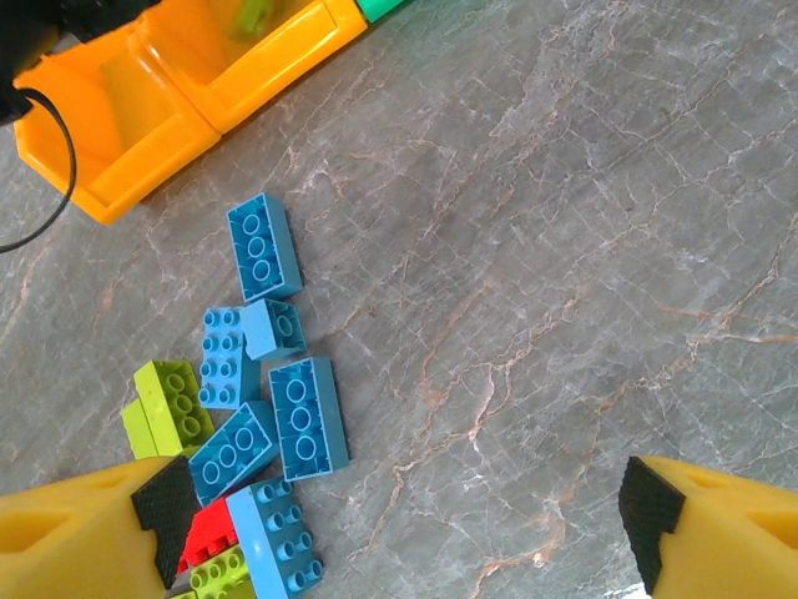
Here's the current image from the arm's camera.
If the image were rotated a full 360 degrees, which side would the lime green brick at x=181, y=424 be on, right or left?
Left.
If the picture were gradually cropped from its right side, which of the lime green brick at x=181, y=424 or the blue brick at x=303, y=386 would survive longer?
The lime green brick.
